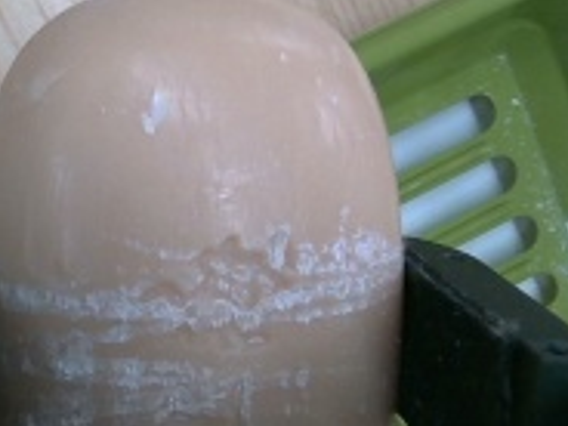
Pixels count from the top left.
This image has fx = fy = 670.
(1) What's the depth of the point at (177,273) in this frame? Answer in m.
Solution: approx. 0.073 m
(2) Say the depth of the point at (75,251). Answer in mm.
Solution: approx. 72 mm
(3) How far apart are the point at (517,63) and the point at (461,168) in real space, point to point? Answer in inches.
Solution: approx. 1.2 in
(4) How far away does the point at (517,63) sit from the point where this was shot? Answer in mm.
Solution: approx. 190 mm
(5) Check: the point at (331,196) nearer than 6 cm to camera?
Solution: no
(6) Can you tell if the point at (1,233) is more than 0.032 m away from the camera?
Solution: yes
